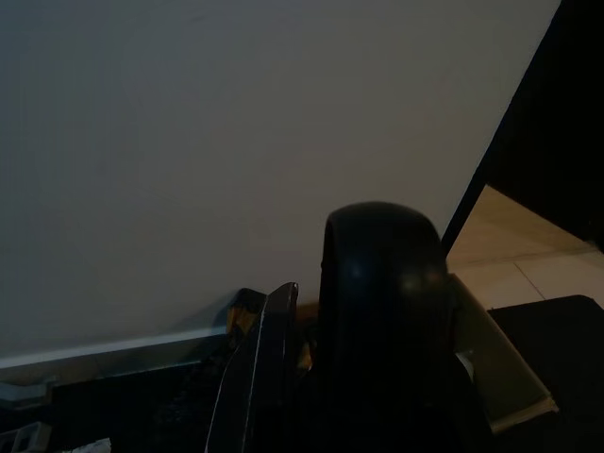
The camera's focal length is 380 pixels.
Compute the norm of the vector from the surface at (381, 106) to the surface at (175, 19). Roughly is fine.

9 inches

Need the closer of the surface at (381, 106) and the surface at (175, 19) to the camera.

the surface at (175, 19)

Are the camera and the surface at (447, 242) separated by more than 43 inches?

no

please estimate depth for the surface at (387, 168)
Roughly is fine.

20 inches

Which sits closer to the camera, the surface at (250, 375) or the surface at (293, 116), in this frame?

the surface at (250, 375)

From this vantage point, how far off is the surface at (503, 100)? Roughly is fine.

19 inches

